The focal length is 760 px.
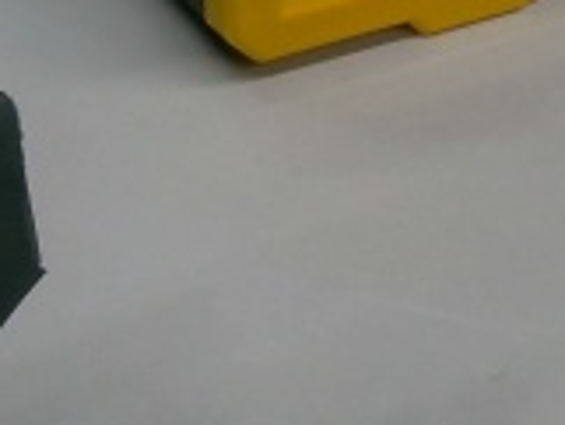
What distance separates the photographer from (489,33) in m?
0.271

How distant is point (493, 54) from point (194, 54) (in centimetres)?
10.4

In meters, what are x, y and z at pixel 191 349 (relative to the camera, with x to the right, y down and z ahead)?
(-0.019, 0.029, 0.169)

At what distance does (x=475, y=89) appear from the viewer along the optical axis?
9.63 inches

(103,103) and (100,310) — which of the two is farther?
(103,103)

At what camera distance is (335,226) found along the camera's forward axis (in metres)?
0.197

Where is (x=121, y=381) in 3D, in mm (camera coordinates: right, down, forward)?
(-32, 34, 163)

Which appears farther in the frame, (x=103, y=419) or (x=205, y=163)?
(x=205, y=163)

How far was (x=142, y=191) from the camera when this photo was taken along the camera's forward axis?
0.666ft

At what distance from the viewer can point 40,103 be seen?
228mm

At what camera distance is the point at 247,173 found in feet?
0.690

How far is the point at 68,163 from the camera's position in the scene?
210 millimetres

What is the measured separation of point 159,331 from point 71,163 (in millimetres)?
62

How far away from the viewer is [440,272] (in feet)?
0.613

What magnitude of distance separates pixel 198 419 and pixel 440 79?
143 mm

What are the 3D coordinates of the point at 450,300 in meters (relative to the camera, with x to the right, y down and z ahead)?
(0.041, 0.021, 0.181)

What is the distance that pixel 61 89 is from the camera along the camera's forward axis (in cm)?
23.4

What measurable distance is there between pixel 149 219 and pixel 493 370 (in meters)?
0.091

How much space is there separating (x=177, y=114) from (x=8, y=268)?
0.145 meters

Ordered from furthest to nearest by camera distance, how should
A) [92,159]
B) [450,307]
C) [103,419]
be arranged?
[92,159] → [450,307] → [103,419]

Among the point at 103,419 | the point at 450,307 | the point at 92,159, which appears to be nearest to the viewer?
the point at 103,419

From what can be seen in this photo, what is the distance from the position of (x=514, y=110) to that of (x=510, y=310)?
8.4 centimetres
